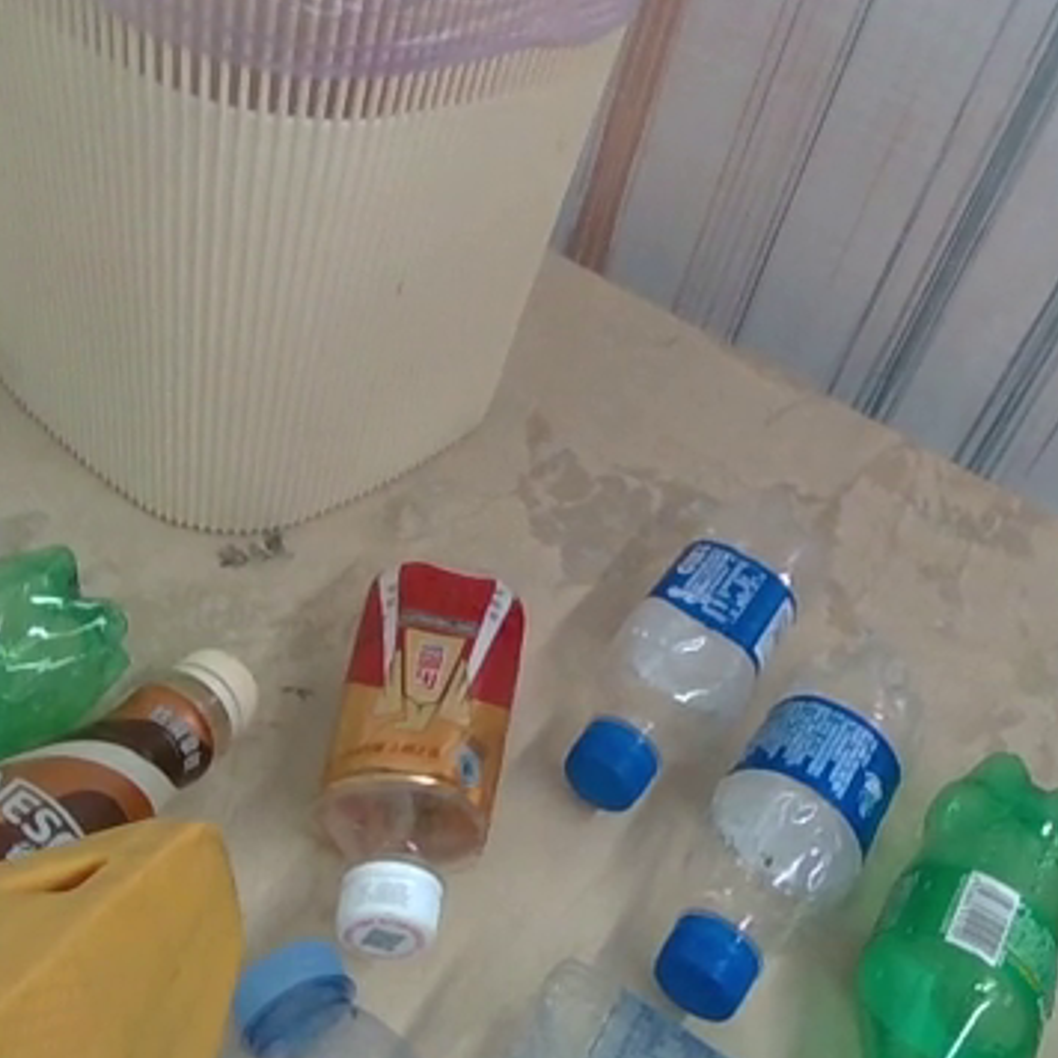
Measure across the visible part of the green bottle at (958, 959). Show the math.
Real span ≈ 5.9 cm
Endpoints: (874, 931), (1054, 992)
Span in pixels = √((1054 - 874)² + (992 - 931)²) = 190 px
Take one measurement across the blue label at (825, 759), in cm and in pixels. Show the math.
Real span ≈ 5.1 cm
Endpoints: (767, 722), (890, 801)
Span in pixels = √((890 - 767)² + (801 - 722)²) = 146 px
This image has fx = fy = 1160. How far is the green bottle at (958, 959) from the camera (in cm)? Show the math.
Depth = focal length · real span / span in pixels = 1160 · 5.9 / 190 = 36.0 cm
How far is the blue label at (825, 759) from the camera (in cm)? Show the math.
Depth = focal length · real span / span in pixels = 1160 · 5.1 / 146 = 40.5 cm
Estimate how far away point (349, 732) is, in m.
0.374
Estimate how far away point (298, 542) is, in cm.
49.0
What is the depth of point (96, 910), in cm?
7.4
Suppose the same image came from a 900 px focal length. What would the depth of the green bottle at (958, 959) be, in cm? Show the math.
Depth = focal length · real span / span in pixels = 900 · 5.9 / 190 = 27.9 cm
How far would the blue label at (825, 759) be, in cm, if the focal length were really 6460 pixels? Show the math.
Depth = focal length · real span / span in pixels = 6460 · 5.1 / 146 = 225.7 cm
